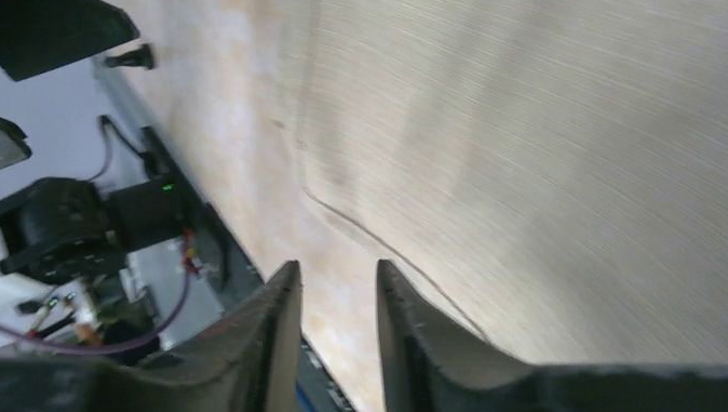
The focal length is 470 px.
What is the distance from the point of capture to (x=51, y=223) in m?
0.376

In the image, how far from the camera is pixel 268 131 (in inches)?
11.30

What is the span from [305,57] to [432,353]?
0.602 feet

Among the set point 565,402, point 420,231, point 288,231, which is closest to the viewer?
point 565,402

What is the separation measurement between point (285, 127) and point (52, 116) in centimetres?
55.3

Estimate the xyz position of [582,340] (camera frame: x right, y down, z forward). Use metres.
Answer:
(0.071, 0.044, 0.153)

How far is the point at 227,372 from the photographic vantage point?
65 mm

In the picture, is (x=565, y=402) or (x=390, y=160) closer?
(x=565, y=402)

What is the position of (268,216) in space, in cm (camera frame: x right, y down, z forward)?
(-6.8, 0.8, 32.9)

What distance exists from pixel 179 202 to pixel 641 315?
1.353 feet

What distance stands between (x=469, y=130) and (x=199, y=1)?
232 millimetres

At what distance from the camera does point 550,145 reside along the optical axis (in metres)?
0.141

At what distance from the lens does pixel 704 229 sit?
0.115 m

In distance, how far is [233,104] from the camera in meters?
0.315

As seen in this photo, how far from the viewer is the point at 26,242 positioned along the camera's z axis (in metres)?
0.371

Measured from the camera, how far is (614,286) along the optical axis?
139 millimetres

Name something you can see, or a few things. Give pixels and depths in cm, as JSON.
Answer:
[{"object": "napkin", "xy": [563, 104], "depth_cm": 13.4}]

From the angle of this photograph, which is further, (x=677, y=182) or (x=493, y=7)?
(x=493, y=7)
